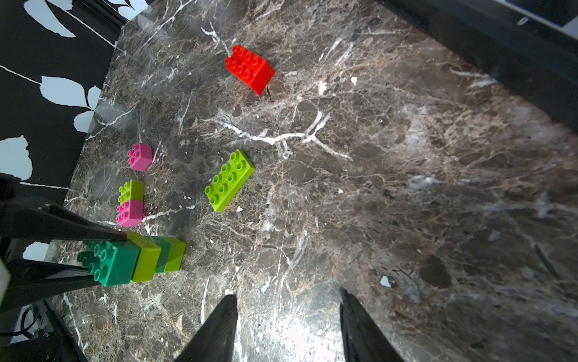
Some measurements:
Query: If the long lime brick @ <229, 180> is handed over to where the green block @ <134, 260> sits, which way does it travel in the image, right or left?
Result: left
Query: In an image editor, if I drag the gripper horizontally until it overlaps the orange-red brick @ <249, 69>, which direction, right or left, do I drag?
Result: left
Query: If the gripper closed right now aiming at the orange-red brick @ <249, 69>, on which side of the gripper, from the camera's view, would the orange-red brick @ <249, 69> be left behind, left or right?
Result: left
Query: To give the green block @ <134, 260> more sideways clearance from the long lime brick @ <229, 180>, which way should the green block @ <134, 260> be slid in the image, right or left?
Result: left
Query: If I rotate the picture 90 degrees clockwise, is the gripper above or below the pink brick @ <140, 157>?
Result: below
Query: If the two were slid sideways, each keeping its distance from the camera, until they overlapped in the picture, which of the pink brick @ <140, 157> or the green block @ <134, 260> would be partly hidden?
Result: the pink brick
